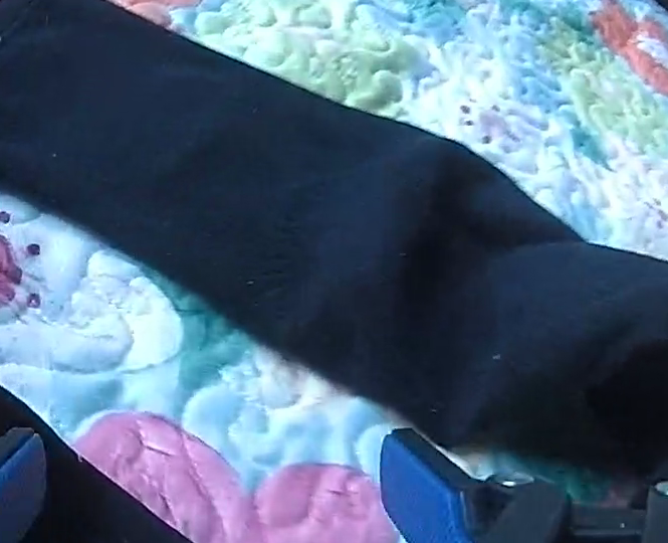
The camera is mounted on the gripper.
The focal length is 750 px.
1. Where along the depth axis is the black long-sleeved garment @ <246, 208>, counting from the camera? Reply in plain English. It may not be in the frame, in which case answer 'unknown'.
In camera coordinates, the black long-sleeved garment @ <246, 208> has a depth of 29.0 cm.
